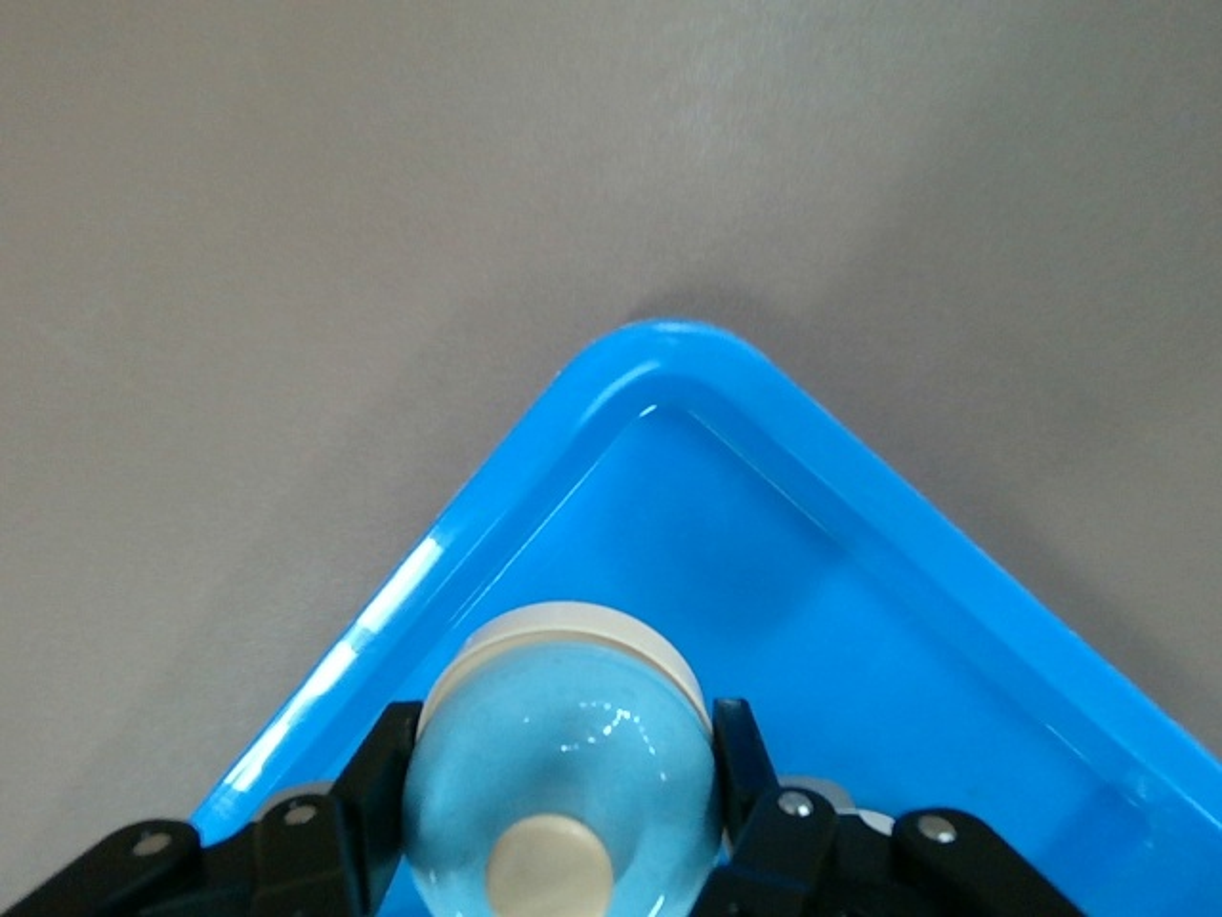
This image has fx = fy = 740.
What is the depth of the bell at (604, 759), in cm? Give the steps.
Physical size ≈ 5.2 cm
Opposite edges: (413, 759), (713, 759)
Apparent size = 713 - 413 = 300 px
Depth = focal length * physical size / apparent size = 740 * 5.2 / 300 = 12.8 cm
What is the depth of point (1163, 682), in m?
0.232
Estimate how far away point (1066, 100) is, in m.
0.208
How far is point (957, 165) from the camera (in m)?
0.213
